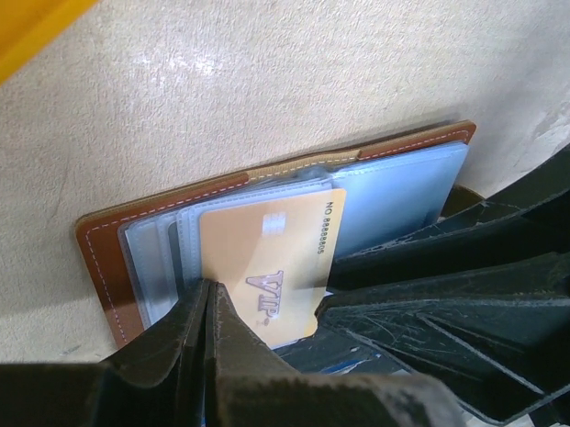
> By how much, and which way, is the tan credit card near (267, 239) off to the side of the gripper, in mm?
Should be 22 millimeters right.
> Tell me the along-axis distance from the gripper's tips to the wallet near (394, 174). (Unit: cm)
3.6 centimeters from the fingertips.
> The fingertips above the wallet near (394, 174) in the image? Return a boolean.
False.
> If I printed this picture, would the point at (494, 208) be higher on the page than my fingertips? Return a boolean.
True.
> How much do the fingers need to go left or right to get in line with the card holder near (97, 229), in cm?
Roughly 3.1 centimeters left.
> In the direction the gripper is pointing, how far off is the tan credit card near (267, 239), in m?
It's 0.012 meters.
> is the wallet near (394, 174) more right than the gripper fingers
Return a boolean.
true
